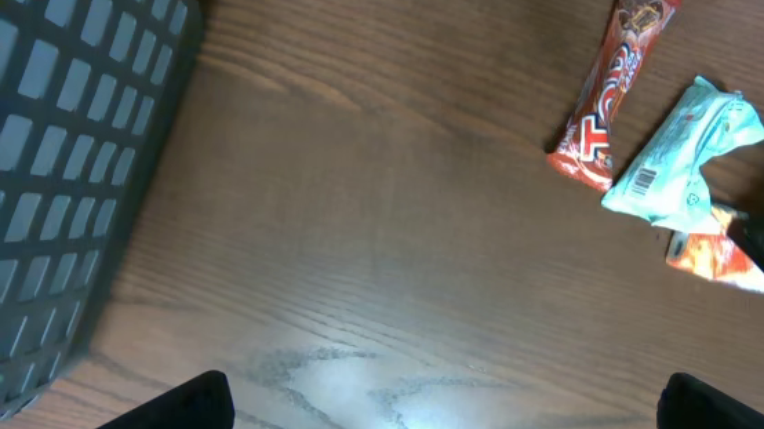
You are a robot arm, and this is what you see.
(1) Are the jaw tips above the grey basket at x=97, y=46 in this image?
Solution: no
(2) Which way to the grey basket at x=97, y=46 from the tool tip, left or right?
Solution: left
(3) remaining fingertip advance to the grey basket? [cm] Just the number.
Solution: 19
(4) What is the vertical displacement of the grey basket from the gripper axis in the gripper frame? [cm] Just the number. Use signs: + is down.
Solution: -6
